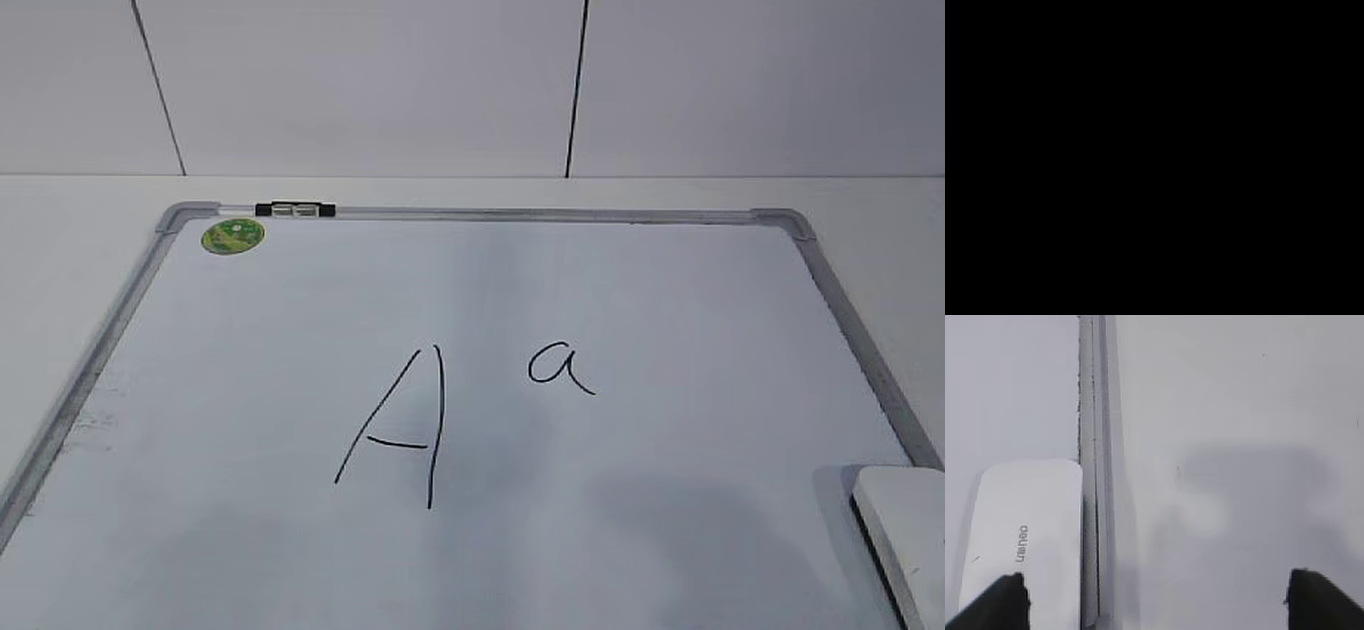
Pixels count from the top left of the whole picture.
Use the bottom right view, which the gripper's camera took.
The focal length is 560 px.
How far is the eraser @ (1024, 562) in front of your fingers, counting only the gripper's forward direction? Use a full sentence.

The approach-axis offset between the TCP and the eraser @ (1024, 562) is 0.157 m.

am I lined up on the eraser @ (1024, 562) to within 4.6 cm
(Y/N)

N

